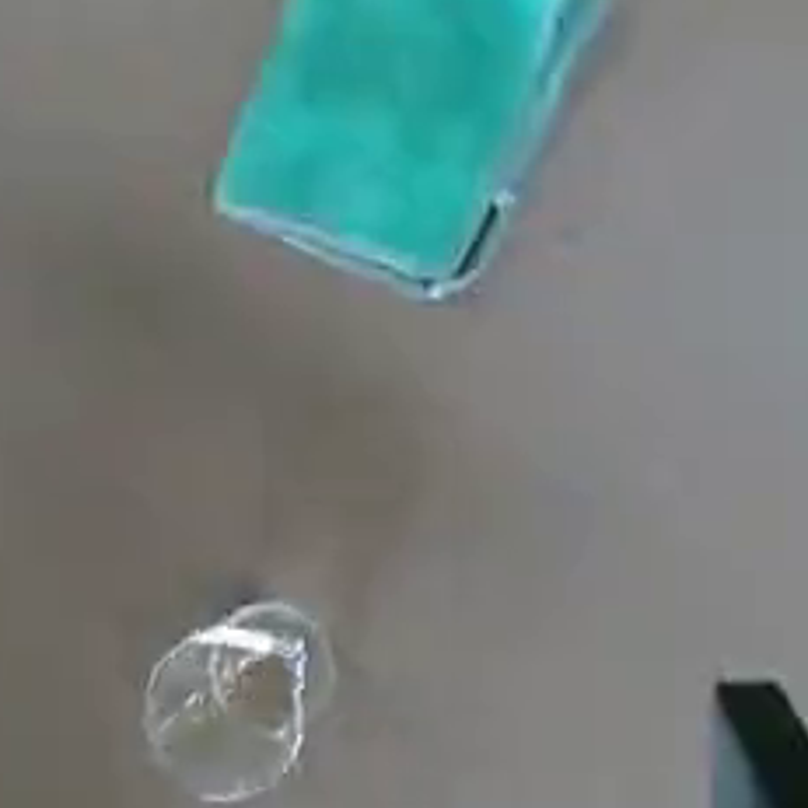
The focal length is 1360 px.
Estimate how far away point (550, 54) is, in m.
0.531
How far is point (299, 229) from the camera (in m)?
0.550
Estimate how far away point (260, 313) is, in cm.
56.0
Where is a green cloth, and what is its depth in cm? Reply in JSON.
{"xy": [431, 40], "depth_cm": 53.5}
